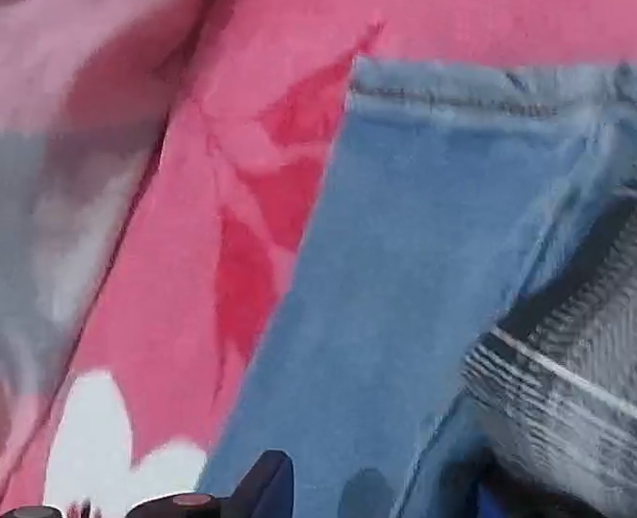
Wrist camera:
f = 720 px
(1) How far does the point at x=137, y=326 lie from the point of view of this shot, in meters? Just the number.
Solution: 0.310
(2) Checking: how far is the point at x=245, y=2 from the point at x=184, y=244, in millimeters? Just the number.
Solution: 131
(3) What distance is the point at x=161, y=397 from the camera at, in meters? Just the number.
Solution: 0.273
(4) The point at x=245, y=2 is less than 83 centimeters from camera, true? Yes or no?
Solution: yes
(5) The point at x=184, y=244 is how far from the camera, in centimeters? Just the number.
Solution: 30.1
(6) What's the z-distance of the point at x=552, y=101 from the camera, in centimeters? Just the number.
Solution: 16.1
